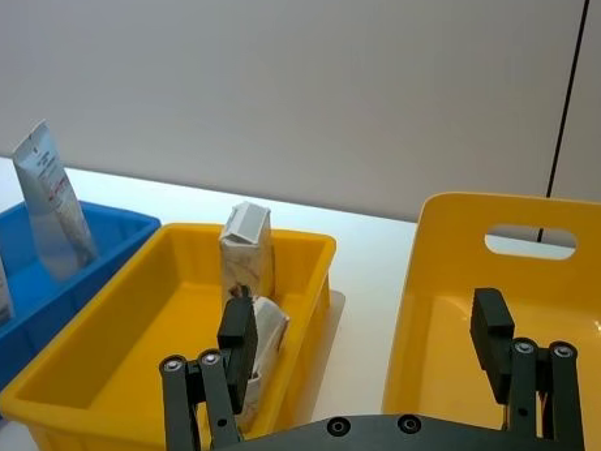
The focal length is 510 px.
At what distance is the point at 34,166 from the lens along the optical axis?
42.9 centimetres

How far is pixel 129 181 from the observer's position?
0.777 meters

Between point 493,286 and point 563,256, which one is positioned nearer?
point 493,286

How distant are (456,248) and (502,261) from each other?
0.150ft

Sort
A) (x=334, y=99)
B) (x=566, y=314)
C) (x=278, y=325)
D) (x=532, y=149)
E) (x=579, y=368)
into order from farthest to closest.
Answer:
(x=334, y=99), (x=532, y=149), (x=566, y=314), (x=579, y=368), (x=278, y=325)

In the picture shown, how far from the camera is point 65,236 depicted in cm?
48.5

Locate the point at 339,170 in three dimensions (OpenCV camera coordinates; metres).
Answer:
(0.052, -0.072, 0.667)

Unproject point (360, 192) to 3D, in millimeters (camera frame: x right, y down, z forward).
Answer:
(79, -44, 673)

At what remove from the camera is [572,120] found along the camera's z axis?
51.9cm

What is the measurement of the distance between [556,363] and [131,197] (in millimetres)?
675

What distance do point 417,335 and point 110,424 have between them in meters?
0.262

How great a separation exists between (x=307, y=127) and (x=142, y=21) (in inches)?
9.58

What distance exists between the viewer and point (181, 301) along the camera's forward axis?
542 millimetres

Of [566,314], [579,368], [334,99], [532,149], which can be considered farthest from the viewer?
[334,99]

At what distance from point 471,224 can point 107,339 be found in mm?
334

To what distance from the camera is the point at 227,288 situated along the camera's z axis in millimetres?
465

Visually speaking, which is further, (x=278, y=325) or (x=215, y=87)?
(x=215, y=87)

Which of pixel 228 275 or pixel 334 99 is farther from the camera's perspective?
pixel 334 99

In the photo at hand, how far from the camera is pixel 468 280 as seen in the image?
1.627ft

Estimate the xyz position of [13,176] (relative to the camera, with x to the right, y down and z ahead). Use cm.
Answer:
(-43.0, -7.3, 80.5)

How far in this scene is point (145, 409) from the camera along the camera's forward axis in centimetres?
42.6

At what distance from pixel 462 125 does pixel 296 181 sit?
9.32 inches

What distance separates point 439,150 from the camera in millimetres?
597
